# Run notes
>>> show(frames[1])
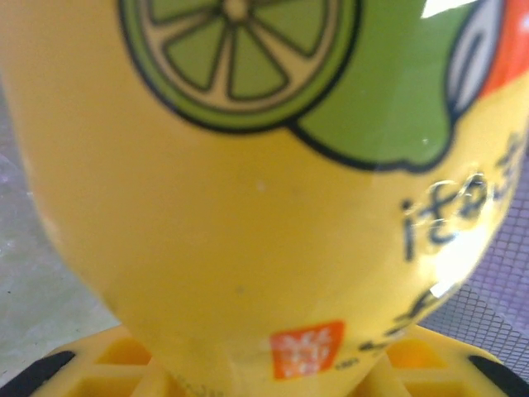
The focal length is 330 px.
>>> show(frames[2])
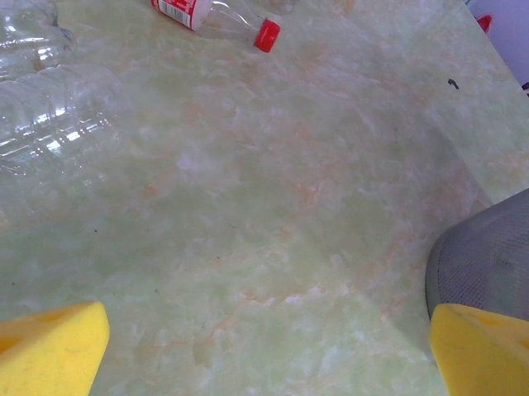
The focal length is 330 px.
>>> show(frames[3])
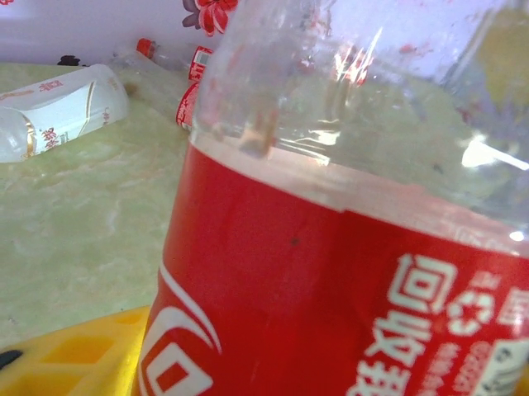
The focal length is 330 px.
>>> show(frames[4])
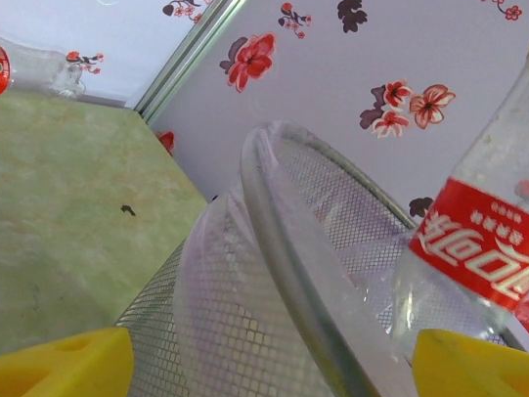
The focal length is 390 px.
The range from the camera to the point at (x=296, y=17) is sixty-seven centimetres.
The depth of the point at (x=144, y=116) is seventy-eight centimetres.
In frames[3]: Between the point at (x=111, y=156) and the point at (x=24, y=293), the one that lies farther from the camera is the point at (x=111, y=156).
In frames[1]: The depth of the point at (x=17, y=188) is thirty-one centimetres.
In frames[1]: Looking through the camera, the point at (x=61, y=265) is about twenty-nine centimetres away.
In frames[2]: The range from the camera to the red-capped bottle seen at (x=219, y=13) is thirty-three centimetres.
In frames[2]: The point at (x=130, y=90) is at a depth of thirty centimetres.
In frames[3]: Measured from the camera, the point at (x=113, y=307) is thirty-one centimetres away.
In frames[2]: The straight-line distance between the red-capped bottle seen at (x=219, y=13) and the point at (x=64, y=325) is thirty-four centimetres.
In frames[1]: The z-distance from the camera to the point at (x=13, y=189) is thirty-one centimetres.
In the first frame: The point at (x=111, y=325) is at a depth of twenty-eight centimetres.
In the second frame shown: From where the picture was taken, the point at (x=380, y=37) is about forty-eight centimetres away.
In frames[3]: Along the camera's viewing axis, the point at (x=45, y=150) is thirty-six centimetres out.
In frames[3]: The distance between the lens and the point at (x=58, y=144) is thirty-seven centimetres.
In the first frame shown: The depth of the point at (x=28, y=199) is thirty-one centimetres.
